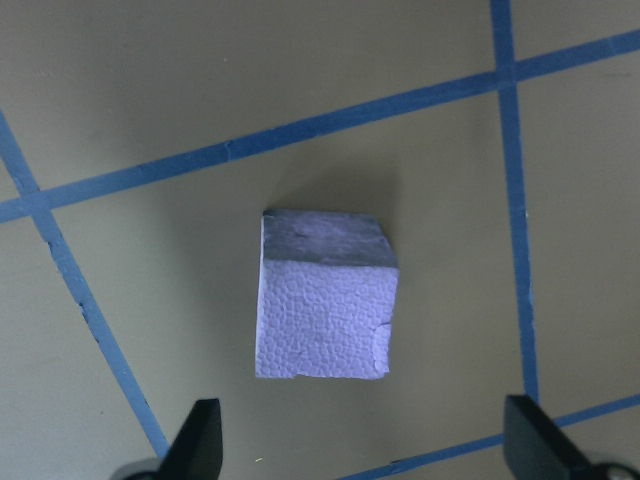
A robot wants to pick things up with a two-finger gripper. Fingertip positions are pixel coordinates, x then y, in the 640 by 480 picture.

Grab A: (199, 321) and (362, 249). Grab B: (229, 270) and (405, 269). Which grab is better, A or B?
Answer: B

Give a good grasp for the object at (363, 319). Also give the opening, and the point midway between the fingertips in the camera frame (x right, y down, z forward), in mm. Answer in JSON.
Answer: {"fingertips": [[234, 284], [400, 292]], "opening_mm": 80, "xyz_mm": [-3, 25, 221]}

